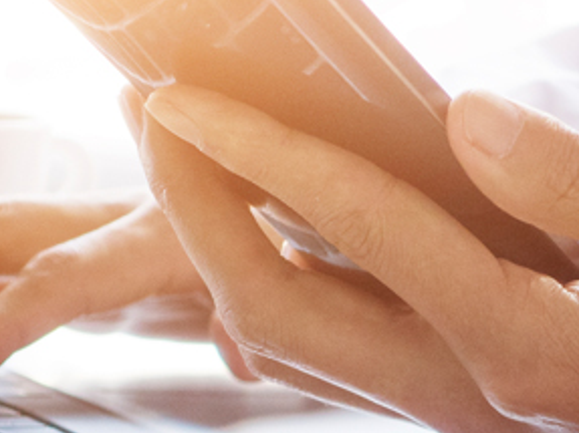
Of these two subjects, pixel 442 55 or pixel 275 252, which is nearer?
pixel 275 252

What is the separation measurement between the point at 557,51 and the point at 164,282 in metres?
0.42

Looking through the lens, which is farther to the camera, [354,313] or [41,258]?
[41,258]

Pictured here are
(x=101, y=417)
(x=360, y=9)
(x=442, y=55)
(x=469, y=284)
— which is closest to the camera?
(x=360, y=9)

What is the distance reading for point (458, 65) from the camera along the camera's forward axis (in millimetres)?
907

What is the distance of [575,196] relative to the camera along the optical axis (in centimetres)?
39

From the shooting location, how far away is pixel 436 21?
1.60 m

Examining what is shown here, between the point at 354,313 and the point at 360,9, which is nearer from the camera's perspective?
the point at 360,9

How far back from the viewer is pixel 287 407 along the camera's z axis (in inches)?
25.2

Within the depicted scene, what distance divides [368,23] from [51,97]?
1.24 metres

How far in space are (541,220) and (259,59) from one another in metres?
0.09

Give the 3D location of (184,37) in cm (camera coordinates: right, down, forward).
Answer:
(-3, -5, 40)

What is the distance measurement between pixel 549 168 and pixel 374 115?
5 centimetres

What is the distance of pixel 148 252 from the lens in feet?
2.29

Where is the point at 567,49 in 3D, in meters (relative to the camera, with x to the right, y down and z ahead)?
(0.19, -0.12, 1.02)

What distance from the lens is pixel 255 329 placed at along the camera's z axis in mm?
467

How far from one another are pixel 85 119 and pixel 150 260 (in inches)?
35.3

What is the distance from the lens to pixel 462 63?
3.02 feet

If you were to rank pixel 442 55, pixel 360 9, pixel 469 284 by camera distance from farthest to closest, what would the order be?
pixel 442 55, pixel 469 284, pixel 360 9

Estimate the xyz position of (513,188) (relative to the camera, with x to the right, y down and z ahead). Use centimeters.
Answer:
(6, -1, 39)

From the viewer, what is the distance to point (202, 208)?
472 mm

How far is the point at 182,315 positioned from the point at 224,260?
334 millimetres

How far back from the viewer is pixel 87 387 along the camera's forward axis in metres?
0.67
